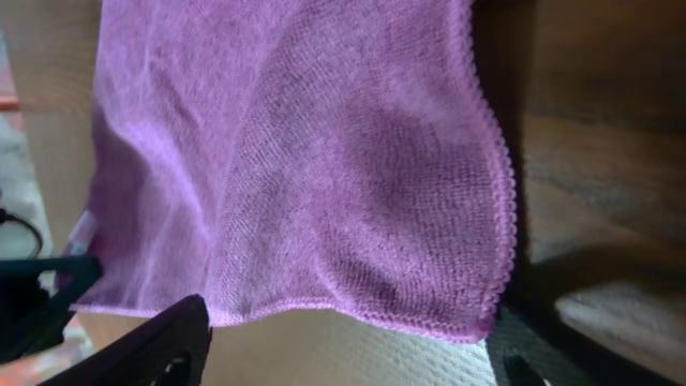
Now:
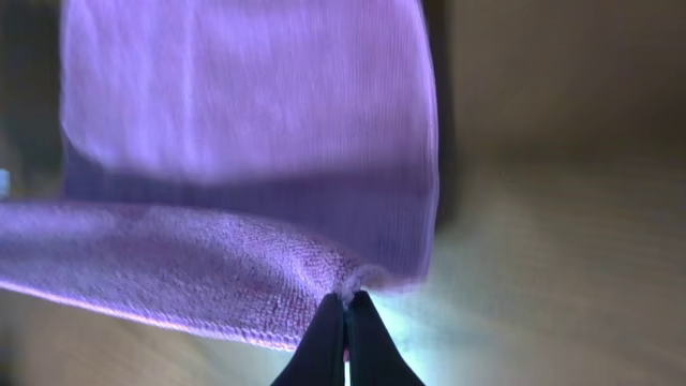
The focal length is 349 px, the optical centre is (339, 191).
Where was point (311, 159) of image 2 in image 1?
out of view
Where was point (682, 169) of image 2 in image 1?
out of view
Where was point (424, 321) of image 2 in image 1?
out of view
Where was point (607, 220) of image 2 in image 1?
out of view
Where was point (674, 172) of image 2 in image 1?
out of view
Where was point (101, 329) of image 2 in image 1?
out of view
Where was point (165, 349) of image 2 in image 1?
out of view
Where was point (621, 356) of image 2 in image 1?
out of view
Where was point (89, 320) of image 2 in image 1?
out of view
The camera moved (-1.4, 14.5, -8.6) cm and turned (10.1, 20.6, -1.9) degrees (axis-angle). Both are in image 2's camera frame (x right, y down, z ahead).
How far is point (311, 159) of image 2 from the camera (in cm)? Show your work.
Match in image 1: out of view, so can't triangulate
Depth by eye ≈ 19.4 cm
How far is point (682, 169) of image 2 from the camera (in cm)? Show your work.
Match in image 1: out of view, so can't triangulate
Depth by eye ≈ 13.9 cm
